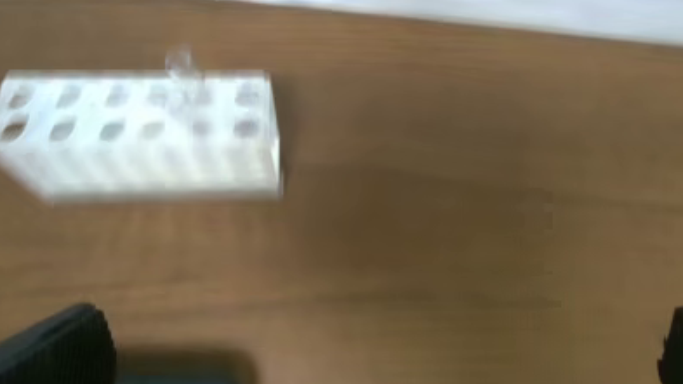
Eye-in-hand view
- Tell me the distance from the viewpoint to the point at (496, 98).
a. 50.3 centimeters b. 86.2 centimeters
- a
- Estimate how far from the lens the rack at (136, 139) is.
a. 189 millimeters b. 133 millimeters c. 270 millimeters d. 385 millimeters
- d
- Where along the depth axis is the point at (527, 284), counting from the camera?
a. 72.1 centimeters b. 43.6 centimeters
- b
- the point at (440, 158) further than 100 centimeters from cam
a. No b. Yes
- a
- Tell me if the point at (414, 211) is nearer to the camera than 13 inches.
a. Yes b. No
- b
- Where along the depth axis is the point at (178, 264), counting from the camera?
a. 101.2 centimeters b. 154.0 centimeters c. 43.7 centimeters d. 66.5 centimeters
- c
